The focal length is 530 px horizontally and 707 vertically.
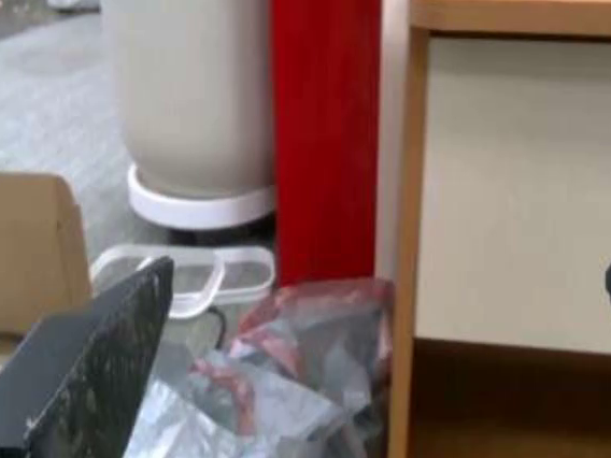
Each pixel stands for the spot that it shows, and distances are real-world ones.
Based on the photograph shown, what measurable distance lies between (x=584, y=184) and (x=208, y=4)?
0.73 meters

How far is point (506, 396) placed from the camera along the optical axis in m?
0.63

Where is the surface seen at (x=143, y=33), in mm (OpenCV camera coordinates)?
(-274, -249, 930)

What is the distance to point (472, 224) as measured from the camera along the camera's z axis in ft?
1.04

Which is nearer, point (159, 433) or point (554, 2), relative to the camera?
point (554, 2)

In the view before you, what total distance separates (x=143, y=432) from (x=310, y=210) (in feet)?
1.44

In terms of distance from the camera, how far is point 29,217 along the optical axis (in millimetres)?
768

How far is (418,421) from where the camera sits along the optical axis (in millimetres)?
603

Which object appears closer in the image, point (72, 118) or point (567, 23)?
point (567, 23)

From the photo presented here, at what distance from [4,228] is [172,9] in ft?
1.20

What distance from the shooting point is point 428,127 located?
30.4 cm

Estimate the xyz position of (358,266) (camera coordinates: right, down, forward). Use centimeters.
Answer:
(9.1, 4.7, 88.7)

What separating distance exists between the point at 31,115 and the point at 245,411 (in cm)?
157.8

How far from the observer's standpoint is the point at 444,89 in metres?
0.29

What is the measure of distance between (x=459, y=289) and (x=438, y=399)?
1.082ft

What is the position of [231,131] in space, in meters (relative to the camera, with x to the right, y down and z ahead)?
(-0.132, -0.132, 0.978)

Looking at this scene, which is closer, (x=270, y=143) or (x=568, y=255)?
(x=568, y=255)

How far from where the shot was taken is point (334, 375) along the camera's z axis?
0.64 metres

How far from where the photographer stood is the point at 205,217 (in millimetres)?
1024

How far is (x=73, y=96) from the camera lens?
205.4 cm

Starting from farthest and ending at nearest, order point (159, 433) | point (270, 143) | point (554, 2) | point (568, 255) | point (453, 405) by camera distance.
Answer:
point (270, 143) → point (453, 405) → point (159, 433) → point (568, 255) → point (554, 2)

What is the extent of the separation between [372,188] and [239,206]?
12.16 inches

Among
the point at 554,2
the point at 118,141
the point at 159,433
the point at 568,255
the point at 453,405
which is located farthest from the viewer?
the point at 118,141
